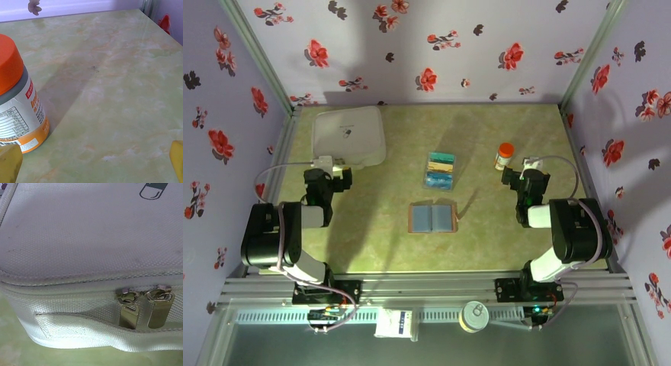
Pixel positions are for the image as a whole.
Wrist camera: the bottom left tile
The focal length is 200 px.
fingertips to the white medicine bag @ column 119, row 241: 6.1cm
